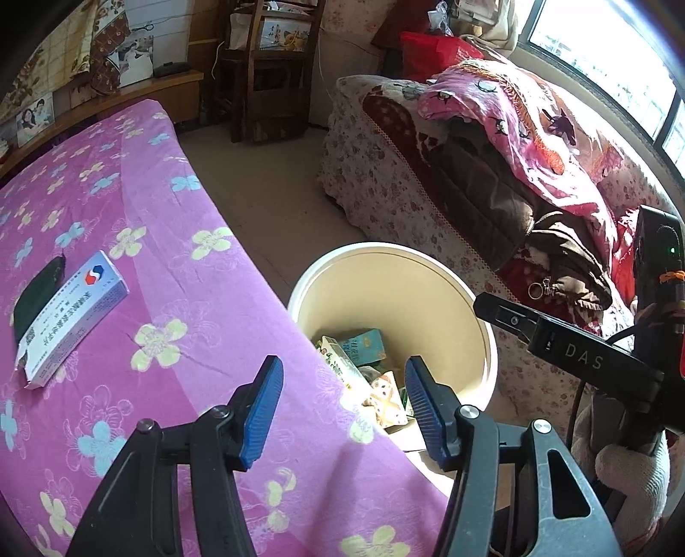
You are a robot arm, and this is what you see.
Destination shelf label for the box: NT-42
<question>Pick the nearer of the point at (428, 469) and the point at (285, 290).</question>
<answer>point at (428, 469)</answer>
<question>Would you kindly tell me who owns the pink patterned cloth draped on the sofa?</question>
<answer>I'm sorry, but I can't tell from the photo who owns the pink patterned cloth.</answer>
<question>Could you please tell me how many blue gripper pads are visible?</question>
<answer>There are two blue gripper pads visible.</answer>
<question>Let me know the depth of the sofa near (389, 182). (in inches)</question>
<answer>25.7</answer>
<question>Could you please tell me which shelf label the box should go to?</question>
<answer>The box should go to the shelf labelled NT-42.</answer>
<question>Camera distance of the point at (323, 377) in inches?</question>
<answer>6.0</answer>
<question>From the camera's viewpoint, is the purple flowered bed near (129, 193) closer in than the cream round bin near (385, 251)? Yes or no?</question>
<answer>Yes</answer>
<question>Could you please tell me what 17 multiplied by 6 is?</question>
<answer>17 multiplied by 6 is 102.</answer>
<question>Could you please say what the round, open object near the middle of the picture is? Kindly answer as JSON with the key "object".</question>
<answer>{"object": "cream bin"}</answer>
